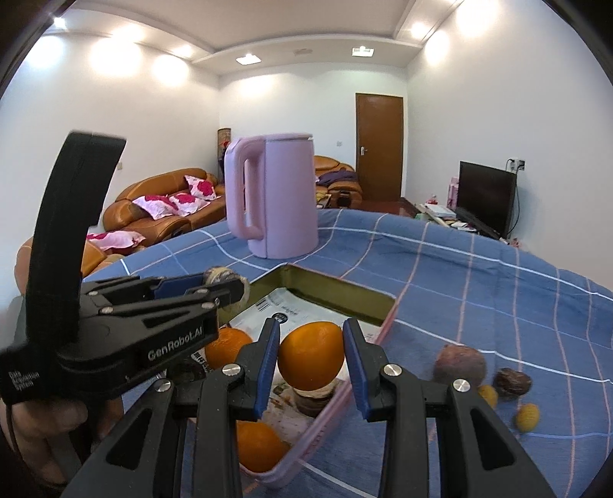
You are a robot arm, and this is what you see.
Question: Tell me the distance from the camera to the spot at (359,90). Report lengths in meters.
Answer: About 3.28 meters.

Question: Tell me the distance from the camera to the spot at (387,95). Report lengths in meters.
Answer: About 3.24 meters.

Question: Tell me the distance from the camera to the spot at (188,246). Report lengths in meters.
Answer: About 0.40 meters.

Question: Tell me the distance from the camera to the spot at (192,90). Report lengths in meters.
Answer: About 2.75 meters.

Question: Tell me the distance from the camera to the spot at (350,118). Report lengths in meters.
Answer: About 3.53 meters.

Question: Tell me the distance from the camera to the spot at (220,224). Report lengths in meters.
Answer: About 0.50 meters.

